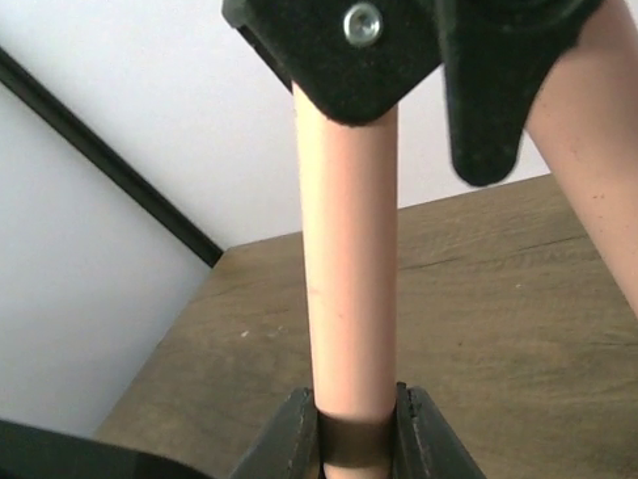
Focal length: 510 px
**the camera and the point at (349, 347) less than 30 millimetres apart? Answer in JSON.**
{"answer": false}

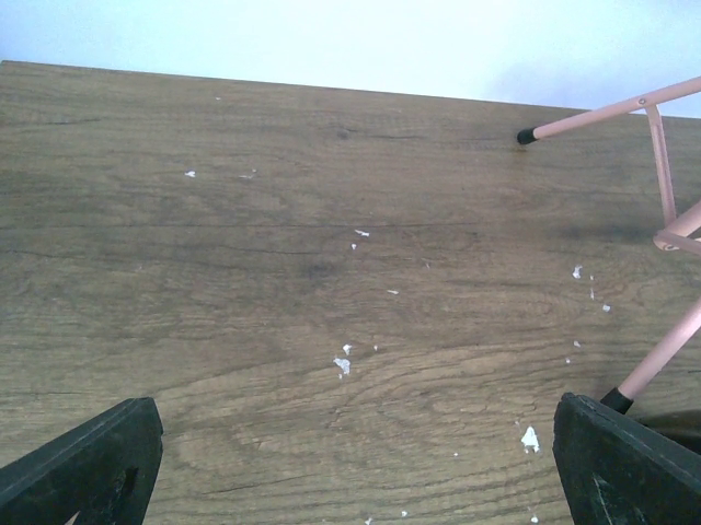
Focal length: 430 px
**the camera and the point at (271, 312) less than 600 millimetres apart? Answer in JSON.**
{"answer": true}

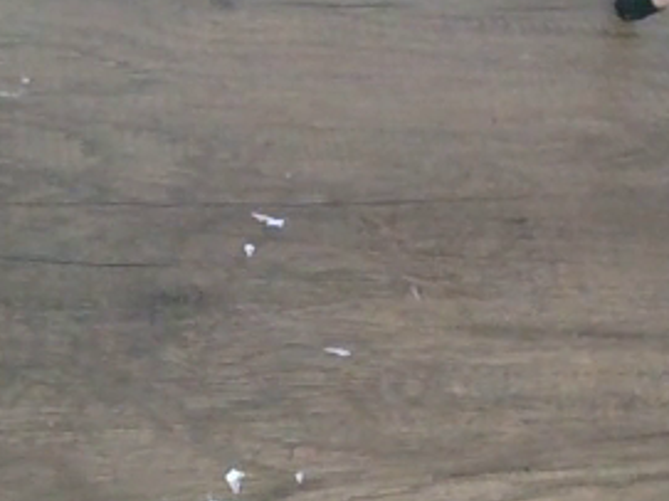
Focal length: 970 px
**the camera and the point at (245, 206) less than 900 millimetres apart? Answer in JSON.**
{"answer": true}

